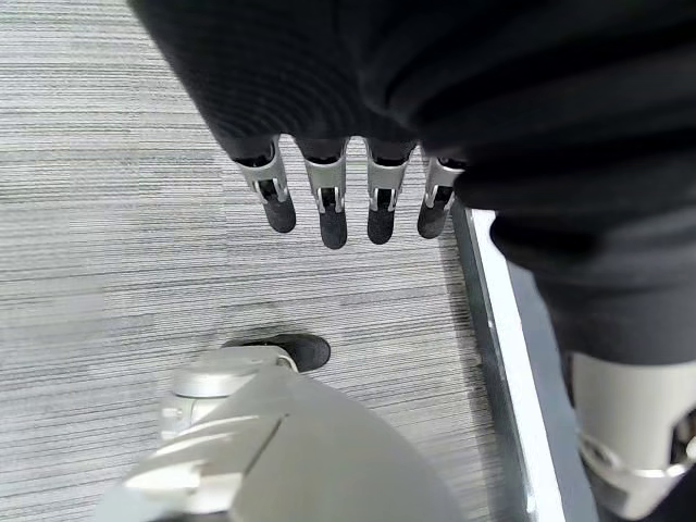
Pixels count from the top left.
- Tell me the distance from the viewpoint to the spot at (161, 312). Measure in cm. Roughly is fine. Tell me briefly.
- It's 52 centimetres away.
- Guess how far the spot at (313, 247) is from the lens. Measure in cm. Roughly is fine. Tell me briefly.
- It's roughly 57 centimetres from the lens.
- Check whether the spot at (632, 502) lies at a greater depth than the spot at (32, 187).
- No.
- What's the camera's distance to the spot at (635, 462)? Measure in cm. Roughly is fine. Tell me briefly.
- Approximately 8 centimetres.
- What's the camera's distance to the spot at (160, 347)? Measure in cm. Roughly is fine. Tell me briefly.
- The spot at (160, 347) sits about 51 centimetres away.
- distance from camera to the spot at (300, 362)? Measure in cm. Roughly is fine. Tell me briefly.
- Estimated at 52 centimetres.
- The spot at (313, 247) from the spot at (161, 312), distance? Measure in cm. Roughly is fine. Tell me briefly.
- Approximately 25 centimetres.
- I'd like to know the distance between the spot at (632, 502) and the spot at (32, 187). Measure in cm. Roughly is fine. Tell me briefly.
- Roughly 72 centimetres.
